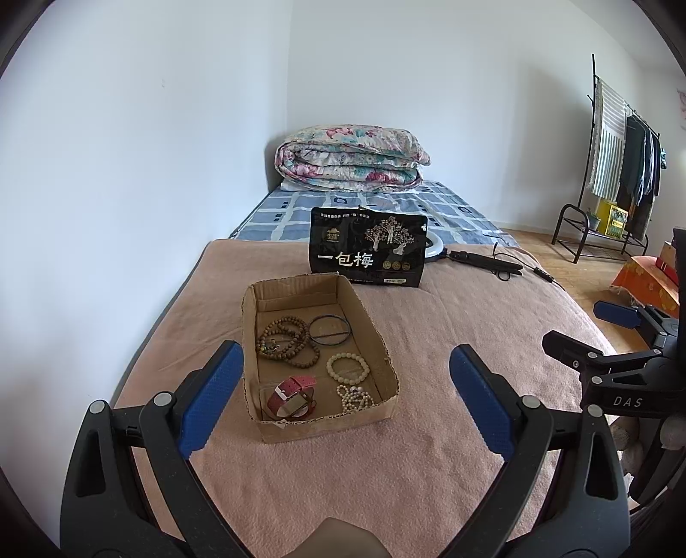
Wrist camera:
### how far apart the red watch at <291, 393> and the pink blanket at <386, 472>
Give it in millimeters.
Approximately 143mm.

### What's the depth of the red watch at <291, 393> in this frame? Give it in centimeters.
It's roughly 25.7cm from the lens.

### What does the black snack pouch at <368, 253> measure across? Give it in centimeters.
roughly 14.9cm

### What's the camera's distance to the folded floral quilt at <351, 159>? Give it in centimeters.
Somewhere near 116.5cm.

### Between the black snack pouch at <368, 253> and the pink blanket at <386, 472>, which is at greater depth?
The black snack pouch is the farther one.

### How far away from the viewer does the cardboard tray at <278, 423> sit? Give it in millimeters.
221mm from the camera.

